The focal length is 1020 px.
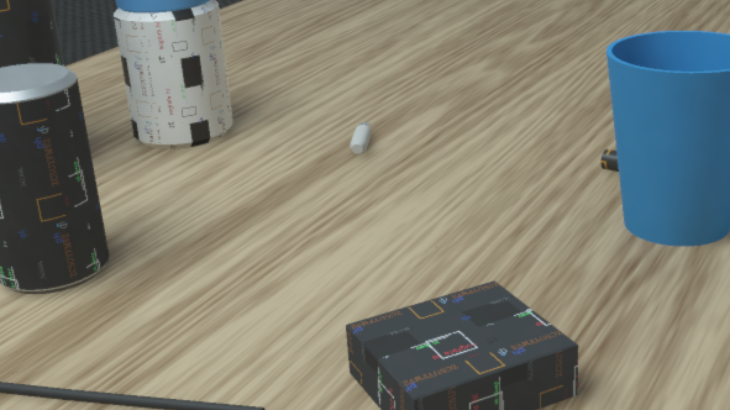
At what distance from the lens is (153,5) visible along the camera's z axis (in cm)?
75.8

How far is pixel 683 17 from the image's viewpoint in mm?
1080

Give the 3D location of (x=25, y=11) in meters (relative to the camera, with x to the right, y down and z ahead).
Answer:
(-0.235, -0.134, 0.706)

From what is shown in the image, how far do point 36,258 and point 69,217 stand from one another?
0.03m

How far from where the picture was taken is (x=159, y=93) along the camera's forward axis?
78.3 cm

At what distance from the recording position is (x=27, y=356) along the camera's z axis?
534 mm

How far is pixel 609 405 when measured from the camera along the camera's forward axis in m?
0.46

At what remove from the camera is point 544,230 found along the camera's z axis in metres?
0.63

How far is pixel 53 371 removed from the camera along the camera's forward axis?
1.701 ft

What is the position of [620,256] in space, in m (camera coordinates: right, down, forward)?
(0.149, 0.030, 0.590)

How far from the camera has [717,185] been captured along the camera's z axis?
0.58 meters

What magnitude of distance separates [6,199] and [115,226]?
4.54 inches

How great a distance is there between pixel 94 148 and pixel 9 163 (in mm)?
263

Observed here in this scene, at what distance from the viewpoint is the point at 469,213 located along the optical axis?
65.9 centimetres

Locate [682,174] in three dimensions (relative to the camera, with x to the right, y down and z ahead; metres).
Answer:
(0.180, -0.017, 0.572)
